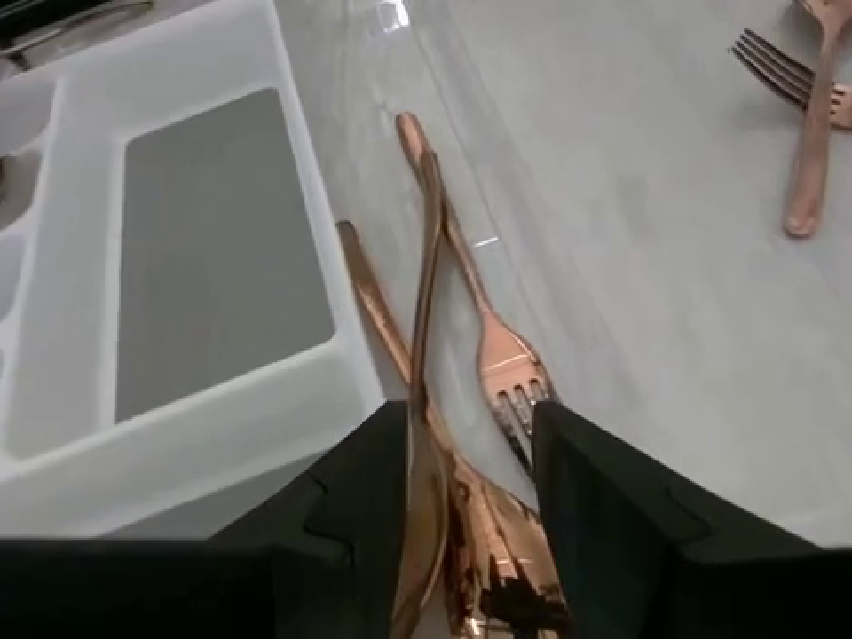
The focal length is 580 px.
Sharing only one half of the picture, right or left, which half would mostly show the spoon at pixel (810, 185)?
right
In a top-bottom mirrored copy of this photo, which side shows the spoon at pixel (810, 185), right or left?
right
